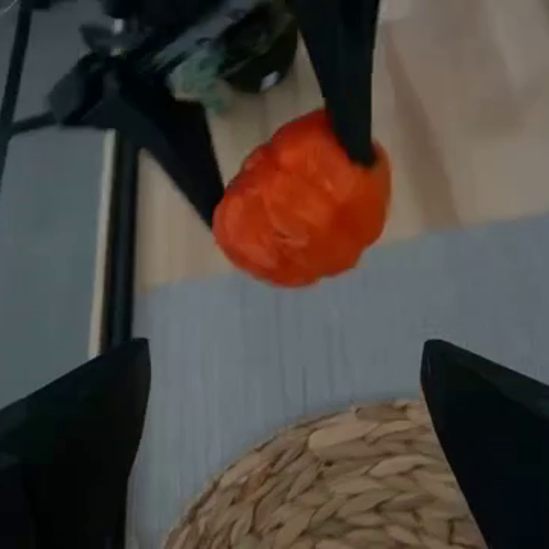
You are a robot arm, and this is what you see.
Prompt: how much left or right till im lined up with the fruit at pixel (304,214)
Response: right by 0.8 centimetres

Prompt: Along the gripper's forward direction, how far do the fingertips have left to the fruit at pixel (304,214)?
Response: 8.0 centimetres

Prompt: Along the gripper frame's vertical axis, how far is the fruit at pixel (304,214) from where the gripper points?
Response: up by 1.6 centimetres

